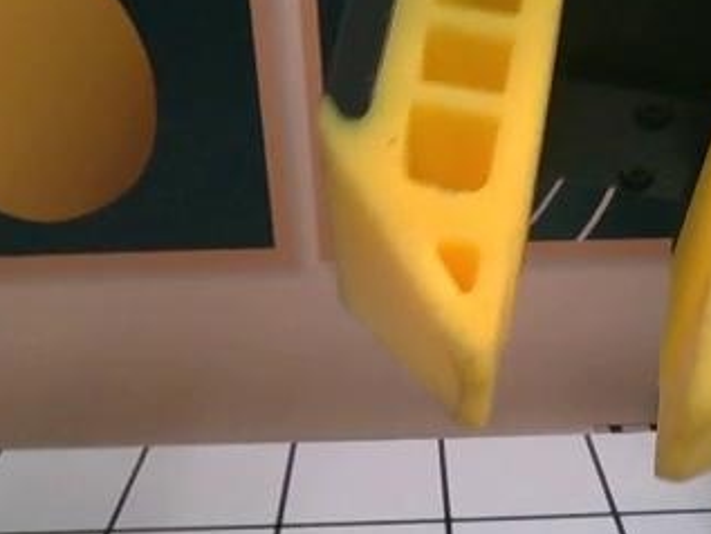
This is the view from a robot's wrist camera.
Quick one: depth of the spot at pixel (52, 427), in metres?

0.70

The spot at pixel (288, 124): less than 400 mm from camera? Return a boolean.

False

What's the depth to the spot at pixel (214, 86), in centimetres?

61

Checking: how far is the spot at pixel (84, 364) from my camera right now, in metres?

0.68

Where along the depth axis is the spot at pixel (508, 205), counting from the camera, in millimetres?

101

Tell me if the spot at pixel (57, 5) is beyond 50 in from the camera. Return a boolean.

False

